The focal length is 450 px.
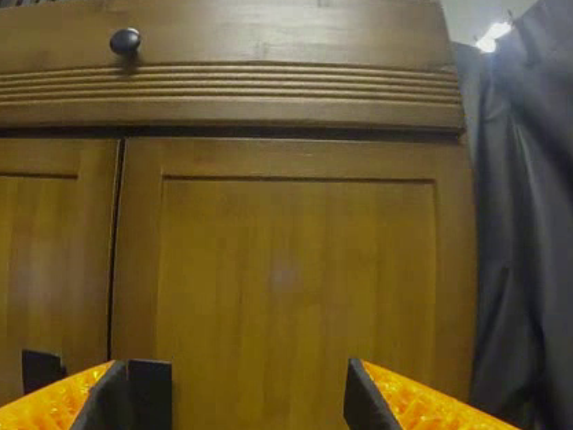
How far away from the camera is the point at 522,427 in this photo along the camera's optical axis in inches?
35.42

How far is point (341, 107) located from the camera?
0.320 m

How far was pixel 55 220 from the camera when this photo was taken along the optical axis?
29.8 centimetres

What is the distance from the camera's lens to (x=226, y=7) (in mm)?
340

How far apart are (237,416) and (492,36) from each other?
163.8 cm

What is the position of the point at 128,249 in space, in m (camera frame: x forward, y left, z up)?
(0.300, 0.111, -0.029)

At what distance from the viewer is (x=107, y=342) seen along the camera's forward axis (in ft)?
0.954

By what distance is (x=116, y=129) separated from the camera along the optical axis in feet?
1.031

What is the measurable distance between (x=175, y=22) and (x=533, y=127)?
3.486ft

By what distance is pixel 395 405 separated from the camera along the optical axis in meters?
0.121

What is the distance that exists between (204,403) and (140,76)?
0.934 feet

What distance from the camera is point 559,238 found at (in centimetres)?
91.9

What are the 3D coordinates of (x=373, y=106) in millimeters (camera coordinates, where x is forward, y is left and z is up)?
(322, -67, 92)

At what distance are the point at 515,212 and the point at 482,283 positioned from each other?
0.782 feet

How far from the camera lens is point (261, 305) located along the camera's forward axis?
0.299 metres

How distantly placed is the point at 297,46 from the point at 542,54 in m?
1.024

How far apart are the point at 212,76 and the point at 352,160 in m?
0.129

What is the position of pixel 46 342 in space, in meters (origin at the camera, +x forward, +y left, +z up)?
(0.284, 0.176, -0.113)
